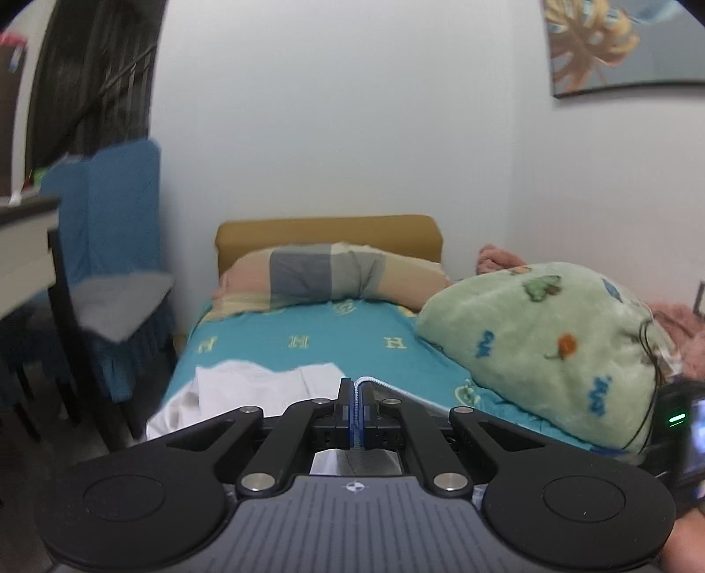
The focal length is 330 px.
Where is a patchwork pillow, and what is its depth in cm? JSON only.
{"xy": [326, 277], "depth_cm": 87.0}
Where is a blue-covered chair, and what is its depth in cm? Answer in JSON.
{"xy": [110, 246], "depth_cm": 94.3}
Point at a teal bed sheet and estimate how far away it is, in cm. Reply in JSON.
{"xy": [317, 347], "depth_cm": 66.7}
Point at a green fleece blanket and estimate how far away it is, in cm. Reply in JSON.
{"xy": [537, 344], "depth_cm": 49.2}
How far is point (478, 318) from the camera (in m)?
0.583
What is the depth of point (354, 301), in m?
0.898
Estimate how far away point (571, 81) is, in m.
0.746
